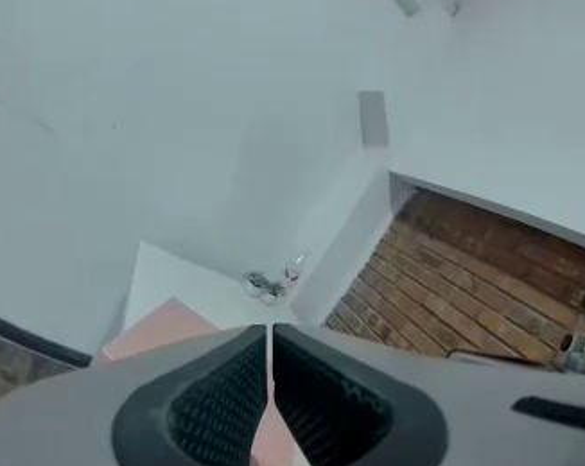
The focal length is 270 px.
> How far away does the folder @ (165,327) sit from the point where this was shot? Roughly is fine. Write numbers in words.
Forty-five centimetres
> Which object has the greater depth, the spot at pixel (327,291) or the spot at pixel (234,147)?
The spot at pixel (327,291)
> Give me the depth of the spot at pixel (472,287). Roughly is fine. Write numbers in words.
Seventy-eight centimetres
